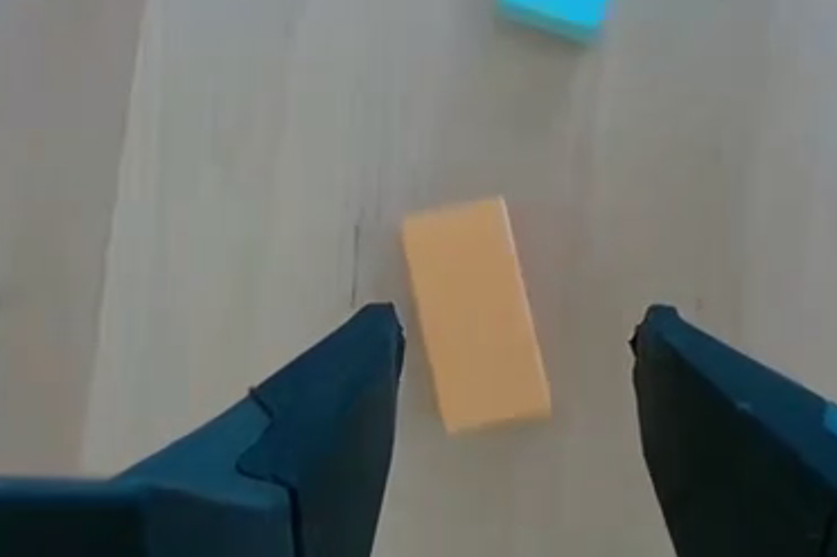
The separation between the fingertips and the orange block measures 3.8 inches.
